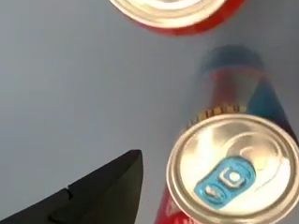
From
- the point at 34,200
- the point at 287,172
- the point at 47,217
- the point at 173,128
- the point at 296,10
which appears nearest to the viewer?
the point at 47,217

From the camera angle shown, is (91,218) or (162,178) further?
(162,178)

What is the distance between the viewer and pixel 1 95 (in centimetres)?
28.0

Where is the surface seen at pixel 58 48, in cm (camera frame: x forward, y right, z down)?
(25.2, -7.0, -5.0)

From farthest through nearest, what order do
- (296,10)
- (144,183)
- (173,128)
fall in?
(144,183)
(173,128)
(296,10)

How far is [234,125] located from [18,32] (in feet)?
0.68

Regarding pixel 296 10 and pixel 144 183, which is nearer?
pixel 296 10

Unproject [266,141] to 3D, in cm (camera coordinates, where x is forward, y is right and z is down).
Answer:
(10.8, 4.4, 1.1)

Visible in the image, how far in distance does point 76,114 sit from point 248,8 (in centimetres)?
16.7

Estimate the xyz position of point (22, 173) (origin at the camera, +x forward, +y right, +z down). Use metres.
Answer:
(0.313, -0.120, 0.059)

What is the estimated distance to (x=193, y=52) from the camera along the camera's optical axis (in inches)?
9.13

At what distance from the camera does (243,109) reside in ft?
0.36

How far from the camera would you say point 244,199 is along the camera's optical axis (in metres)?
0.12

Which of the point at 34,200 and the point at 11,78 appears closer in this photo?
the point at 11,78

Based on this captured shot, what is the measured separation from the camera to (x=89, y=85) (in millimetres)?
261

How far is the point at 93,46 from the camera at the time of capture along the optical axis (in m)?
0.25

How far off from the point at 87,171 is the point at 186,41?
15.5 centimetres

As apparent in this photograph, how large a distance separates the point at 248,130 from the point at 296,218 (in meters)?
0.21

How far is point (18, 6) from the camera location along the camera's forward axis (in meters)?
0.24

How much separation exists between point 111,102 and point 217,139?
16.3cm

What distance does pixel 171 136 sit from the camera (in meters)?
0.27

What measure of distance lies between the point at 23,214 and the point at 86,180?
0.02 m

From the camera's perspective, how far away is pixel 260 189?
113 millimetres
